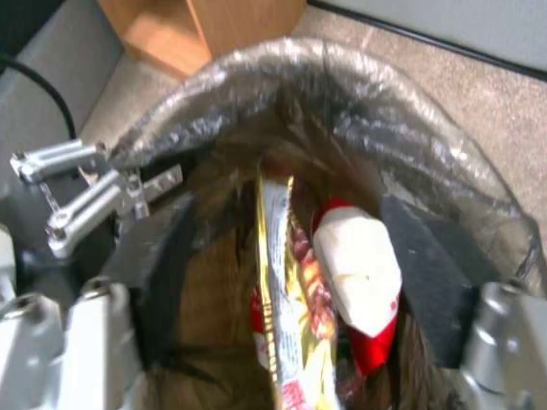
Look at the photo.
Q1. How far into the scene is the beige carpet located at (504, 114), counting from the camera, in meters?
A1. 0.584 m

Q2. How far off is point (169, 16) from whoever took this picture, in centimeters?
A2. 85.3 cm

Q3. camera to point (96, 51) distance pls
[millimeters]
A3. 817 mm

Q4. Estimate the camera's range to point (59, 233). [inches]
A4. 6.5 in

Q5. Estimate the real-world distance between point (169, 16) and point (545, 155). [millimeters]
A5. 870 mm

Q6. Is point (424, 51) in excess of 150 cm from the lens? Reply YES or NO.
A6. NO

